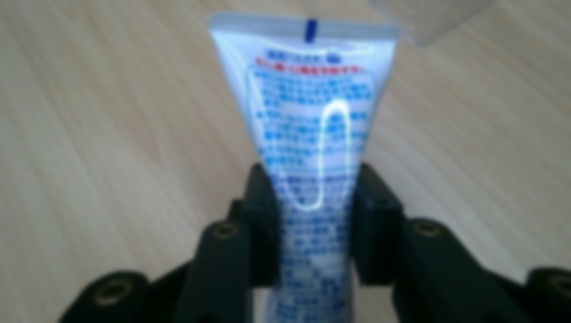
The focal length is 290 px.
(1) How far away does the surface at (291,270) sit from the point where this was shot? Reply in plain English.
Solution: 8.2 centimetres, roughly.
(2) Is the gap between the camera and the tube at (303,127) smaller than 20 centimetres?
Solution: Yes.
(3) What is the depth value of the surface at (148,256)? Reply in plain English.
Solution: I'd estimate 15.9 centimetres.
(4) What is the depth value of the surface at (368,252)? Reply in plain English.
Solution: Maybe 7.5 centimetres.
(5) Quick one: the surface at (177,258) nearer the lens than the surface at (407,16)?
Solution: Yes.
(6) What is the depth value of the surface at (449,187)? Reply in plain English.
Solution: Approximately 16.6 centimetres.
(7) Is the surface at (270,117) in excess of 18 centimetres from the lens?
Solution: No.
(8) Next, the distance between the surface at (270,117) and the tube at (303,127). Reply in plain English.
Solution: Around 1.0 centimetres.
